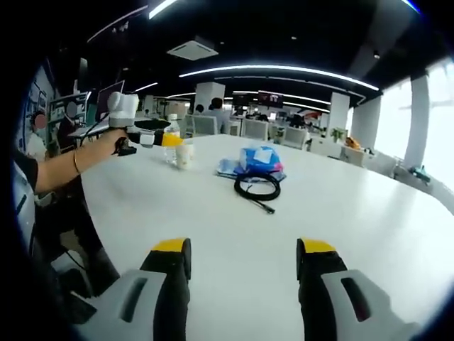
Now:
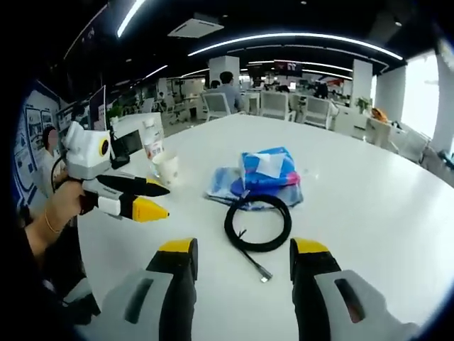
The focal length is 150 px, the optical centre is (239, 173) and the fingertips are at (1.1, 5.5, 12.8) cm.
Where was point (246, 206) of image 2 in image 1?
[247, 179]
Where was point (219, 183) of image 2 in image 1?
[225, 167]
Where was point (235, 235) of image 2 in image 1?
[242, 190]
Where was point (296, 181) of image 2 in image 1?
[280, 169]
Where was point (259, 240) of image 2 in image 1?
[260, 192]
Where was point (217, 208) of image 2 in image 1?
[225, 181]
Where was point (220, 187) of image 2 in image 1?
[227, 169]
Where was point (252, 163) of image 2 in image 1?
[250, 153]
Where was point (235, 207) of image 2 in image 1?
[240, 179]
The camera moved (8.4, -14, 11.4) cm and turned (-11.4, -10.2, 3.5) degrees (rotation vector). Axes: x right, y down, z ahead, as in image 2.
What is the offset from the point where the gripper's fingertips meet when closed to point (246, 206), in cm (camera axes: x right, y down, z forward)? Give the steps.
Match in image 1: (247, 179)
Lens distortion: small
Corrected for the turn = (247, 179) rotated by (11.4, 10.2, -3.5) degrees = (274, 147)
Disparity in y = 147 − 206 = -59 px
Pixels from centre = 147 − 173 = -26 px
Depth = (focal length × move down − pixels from centre × move ahead) ÷ disparity = (150 × (-14) − (-26) × 11.4) ÷ (-59) = (-2100 − (-296.4)) ÷ (-59) = -1803.6 ÷ (-59) = 30.6 cm
Right of the camera = (x − centre x) × depth ÷ focal length = (246 − 239) × 30.6 ÷ 150 = 1.4 cm
Down from the camera = (y − centre y) × depth ÷ focal length = (206 − 173) × 30.6 ÷ 150 = 6.7 cm
Offset = (right, down, depth) − fingertips = (1.4, 6.7, 30.6) − (1.1, 5.5, 12.8) = (0.3, 1.2, 17.8) cm
Would the fingertips close on that exact spot? no
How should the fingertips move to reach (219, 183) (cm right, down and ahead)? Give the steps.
Match in image 1: (225, 167)
Lens distortion: small
Corrected for the turn = (225, 167) rotated by (11.4, 10.2, -3.5) degrees = (251, 136)
Disparity in y = 136 − 183 = -47 px
Pixels from centre = 136 − 173 = -37 px
Depth = (focal length × move down − pixels from centre × move ahead) ÷ disparity = (150 × (-14) − (-37) × 11.4) ÷ (-47) = (-2100 − (-421.8)) ÷ (-47) = -1678.2 ÷ (-47) = 35.7 cm
Right of the camera = (x − centre x) × depth ÷ focal length = (219 − 239) × 35.7 ÷ 150 = -4.8 cm
Down from the camera = (y − centre y) × depth ÷ focal length = (183 − 173) × 35.7 ÷ 150 = 2.4 cm
Offset = (right, down, depth) − fingertips = (-4.8, 2.4, 35.7) − (1.1, 5.5, 12.8) = (-5.9, -3.1, 22.9) cm
Would the fingertips close on that exact spot? no
